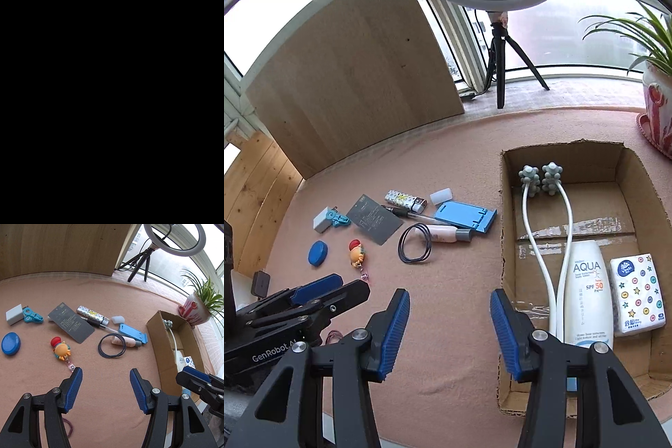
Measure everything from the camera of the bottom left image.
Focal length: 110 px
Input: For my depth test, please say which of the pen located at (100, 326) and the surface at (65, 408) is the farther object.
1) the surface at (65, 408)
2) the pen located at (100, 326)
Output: 2)
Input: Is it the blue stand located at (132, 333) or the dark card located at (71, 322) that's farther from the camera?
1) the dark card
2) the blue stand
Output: 2)
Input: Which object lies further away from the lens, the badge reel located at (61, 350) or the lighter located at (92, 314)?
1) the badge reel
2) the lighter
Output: 2)
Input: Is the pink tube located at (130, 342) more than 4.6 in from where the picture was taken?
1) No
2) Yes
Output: 2)
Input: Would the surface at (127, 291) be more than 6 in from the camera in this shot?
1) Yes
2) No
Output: 1)
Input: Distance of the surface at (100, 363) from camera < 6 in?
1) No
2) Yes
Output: 1)
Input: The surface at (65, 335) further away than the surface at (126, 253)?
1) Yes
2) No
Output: 2)
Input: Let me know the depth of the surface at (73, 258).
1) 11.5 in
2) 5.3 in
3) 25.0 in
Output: 1)
